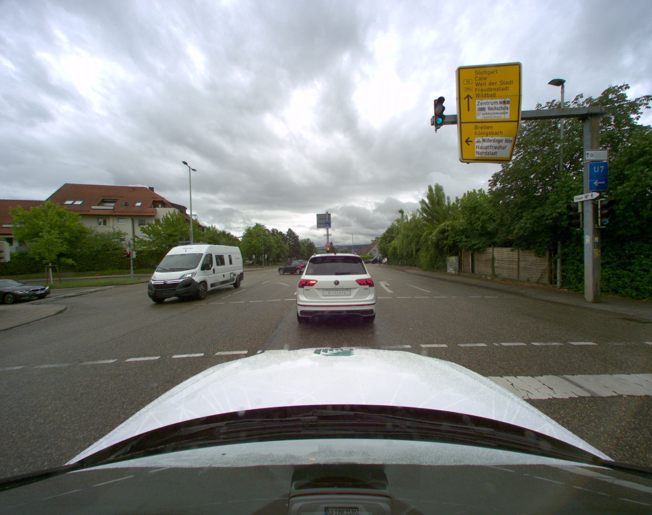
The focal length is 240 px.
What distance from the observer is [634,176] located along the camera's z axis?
22.6 ft

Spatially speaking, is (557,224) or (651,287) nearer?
(651,287)

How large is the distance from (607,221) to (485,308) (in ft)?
16.1

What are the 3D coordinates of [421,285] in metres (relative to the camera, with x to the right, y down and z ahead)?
(4.79, 1.54, 12.79)

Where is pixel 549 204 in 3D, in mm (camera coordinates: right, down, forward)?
(9208, -2159, 10262)

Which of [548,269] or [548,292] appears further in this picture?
[548,269]

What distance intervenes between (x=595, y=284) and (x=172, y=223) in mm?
41451

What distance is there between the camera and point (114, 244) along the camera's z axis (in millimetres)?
37070

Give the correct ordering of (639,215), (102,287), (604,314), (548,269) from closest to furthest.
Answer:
(604,314) → (639,215) → (548,269) → (102,287)

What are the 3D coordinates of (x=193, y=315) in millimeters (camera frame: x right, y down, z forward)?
(-3928, 1697, 6991)

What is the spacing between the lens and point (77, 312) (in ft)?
29.7

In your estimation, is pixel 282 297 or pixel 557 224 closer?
pixel 282 297

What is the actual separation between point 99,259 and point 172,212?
10.3 m

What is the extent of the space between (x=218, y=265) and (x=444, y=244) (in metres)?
16.8

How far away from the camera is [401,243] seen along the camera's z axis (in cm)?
3162

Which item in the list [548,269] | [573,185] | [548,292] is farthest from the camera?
[548,269]

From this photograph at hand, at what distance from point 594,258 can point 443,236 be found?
995 centimetres

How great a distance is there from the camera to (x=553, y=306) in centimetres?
764

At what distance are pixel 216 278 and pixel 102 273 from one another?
3079 cm

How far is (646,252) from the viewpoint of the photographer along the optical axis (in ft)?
25.2

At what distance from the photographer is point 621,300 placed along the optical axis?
7.84 m

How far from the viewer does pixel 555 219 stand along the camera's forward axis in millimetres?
11360

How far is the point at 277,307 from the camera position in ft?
24.9
